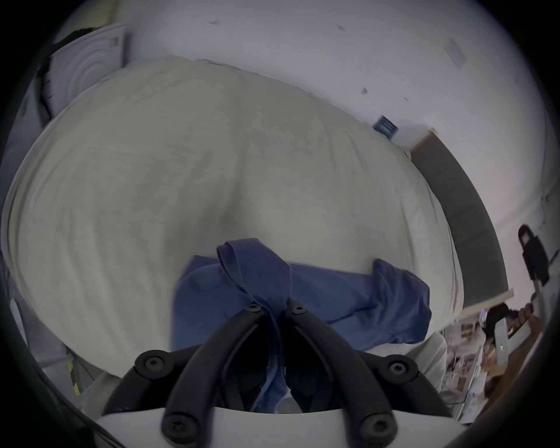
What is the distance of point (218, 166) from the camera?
0.258 m

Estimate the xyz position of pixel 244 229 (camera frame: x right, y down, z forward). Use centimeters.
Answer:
(-5.1, 0.6, 23.3)

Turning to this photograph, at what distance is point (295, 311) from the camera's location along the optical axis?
85 mm

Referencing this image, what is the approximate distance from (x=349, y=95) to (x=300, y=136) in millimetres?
776

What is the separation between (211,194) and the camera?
23.3cm

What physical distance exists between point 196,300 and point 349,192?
0.374 m

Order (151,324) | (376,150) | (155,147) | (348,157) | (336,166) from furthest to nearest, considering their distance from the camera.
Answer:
(376,150), (348,157), (336,166), (155,147), (151,324)

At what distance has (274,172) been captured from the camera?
30.1cm

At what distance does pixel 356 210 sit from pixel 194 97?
1.705 ft

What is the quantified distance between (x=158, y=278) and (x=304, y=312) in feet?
0.589

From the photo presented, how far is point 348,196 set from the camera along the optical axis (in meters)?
0.364

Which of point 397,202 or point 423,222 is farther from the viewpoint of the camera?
point 423,222

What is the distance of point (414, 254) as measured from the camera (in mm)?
398

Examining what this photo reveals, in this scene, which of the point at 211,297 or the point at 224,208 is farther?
the point at 224,208

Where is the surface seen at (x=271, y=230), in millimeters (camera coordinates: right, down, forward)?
(-14, 9, 248)

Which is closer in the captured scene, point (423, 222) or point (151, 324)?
point (151, 324)

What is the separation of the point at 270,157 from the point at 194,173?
0.150 metres

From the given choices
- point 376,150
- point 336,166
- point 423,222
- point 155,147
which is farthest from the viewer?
point 376,150

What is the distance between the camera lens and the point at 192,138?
26.3 cm

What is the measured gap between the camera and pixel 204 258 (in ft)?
0.637

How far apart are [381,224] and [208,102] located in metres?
0.553

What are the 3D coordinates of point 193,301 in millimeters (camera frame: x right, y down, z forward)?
(-99, 87, 161)

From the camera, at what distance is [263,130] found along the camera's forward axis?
0.347 metres
